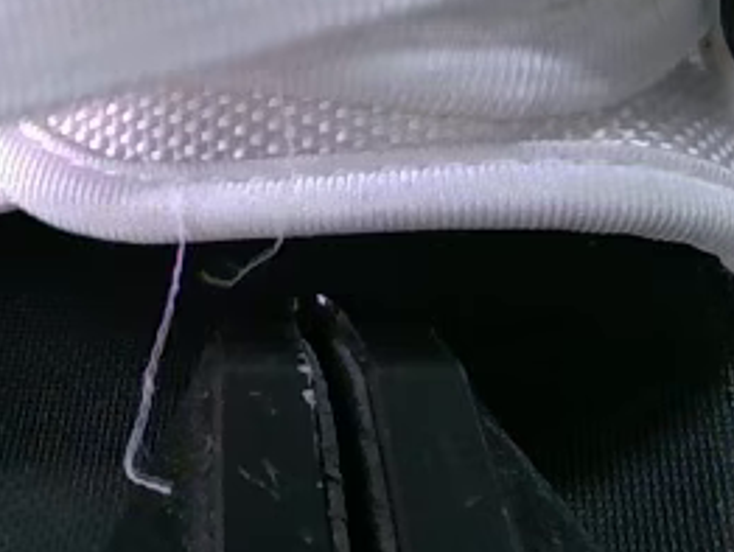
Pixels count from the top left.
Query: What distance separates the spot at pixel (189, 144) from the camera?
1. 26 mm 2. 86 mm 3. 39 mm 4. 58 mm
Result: 2
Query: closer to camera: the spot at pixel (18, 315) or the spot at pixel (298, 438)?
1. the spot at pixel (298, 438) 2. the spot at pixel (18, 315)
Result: 1
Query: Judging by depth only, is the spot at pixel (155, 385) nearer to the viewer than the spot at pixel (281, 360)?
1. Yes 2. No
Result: 2
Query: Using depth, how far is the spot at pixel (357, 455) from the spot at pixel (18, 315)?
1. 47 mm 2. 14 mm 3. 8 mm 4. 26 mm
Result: 1
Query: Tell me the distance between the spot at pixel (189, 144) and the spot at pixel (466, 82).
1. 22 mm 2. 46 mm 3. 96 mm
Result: 1
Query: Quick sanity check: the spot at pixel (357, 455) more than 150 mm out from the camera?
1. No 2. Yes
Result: 1
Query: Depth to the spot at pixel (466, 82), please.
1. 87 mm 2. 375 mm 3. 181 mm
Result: 1
